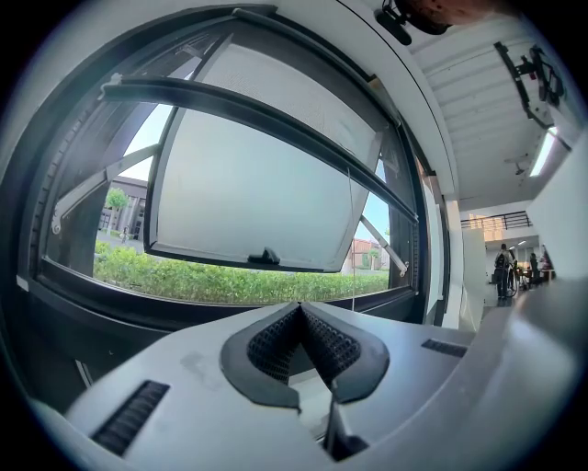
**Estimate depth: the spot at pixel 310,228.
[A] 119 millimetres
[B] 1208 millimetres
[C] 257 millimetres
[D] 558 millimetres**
[D]

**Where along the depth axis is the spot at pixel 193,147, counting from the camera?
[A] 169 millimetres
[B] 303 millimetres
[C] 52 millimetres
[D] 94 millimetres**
[B]

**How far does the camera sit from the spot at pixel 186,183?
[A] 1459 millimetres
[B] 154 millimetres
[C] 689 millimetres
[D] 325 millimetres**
[D]

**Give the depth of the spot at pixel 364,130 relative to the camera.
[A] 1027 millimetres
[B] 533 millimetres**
[B]

